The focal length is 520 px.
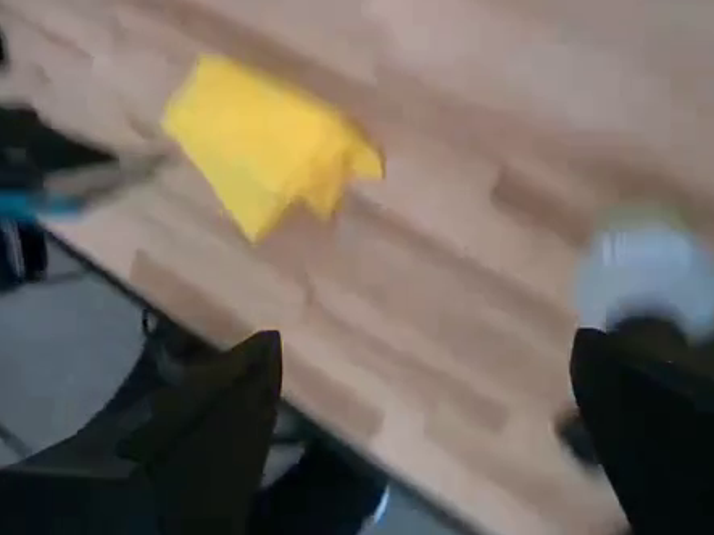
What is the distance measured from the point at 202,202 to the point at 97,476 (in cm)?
51.0

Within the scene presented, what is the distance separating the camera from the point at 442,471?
478mm

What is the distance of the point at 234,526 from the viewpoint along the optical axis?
8.0 centimetres

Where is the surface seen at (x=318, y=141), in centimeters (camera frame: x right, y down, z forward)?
(-3.1, -10.4, 43.0)

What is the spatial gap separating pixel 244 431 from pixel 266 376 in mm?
12

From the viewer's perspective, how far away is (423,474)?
48.9 centimetres

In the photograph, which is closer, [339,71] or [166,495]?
[166,495]

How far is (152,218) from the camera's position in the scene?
0.572m

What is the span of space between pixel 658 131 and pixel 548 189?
79 millimetres

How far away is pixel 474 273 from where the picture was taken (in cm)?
41.7

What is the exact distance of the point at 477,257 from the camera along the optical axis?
41.3 centimetres

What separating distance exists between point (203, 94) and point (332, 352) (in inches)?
10.40

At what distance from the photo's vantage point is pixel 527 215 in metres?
0.385

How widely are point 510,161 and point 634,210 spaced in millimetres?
92

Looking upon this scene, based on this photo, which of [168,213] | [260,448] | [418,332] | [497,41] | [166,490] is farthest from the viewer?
[168,213]

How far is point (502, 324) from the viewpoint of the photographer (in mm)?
417

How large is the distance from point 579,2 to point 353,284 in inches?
10.97

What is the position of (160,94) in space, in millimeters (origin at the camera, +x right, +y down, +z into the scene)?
(-193, -170, 522)

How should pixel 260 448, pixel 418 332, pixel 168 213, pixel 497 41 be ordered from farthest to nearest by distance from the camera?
pixel 168 213
pixel 418 332
pixel 497 41
pixel 260 448

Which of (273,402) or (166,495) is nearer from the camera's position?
(166,495)

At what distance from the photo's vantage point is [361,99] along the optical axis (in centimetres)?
42.4

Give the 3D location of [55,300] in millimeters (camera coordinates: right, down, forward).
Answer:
(-1196, 132, 2131)

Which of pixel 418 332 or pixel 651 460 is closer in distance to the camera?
pixel 651 460
